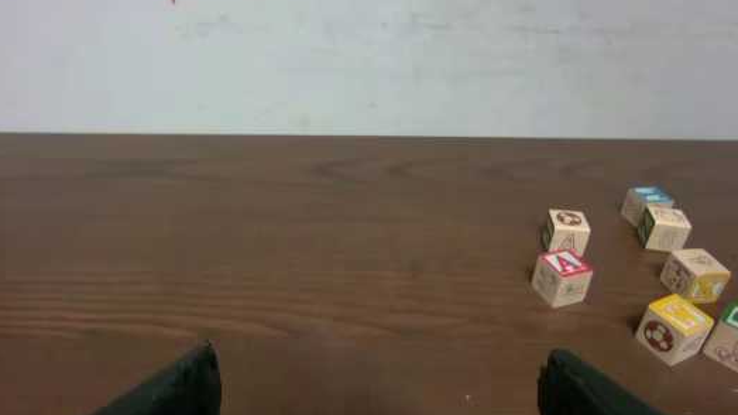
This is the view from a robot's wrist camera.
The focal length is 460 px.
How far to the left or right of where the gripper is pointing is the block at (x=675, y=328)?

19.0 centimeters to the right.

How much more must the gripper move forward for its fingers to be level with the block at (x=675, y=328)?

Around 15.9 centimeters.

